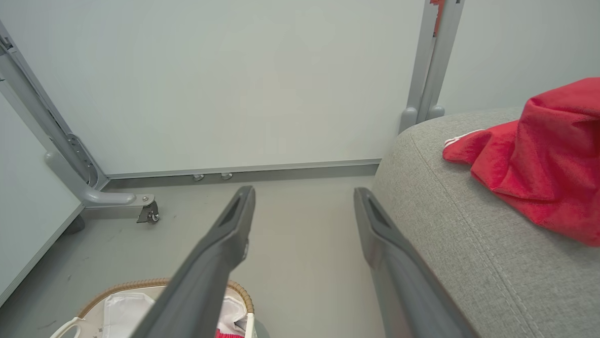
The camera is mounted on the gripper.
1. is pixel x=146, y=80 behind pixel x=235, y=5 depth-wise
Reply YES or NO.
YES
2. When you look at this photo, can you tell me which of the two, pixel x=272, y=28 or pixel x=343, y=171, is positioned farther away from the camera that took it?
pixel x=343, y=171
3. what depth is pixel x=315, y=245 at
617 millimeters
4. How far apart are pixel x=315, y=245 and pixel x=272, y=28 in real space, point to point?
513 millimeters
5. Measure the straight-line distance from pixel x=146, y=80 to pixel x=388, y=17.
588 millimeters
6. Tell me if pixel x=279, y=296 is beyond 300 millimeters from the camera. Reply YES or NO.
YES
7. Distance between pixel x=235, y=5 and pixel x=343, y=171 please
553 millimeters
8. What distance separates pixel x=388, y=17 from the camera?
530 millimeters
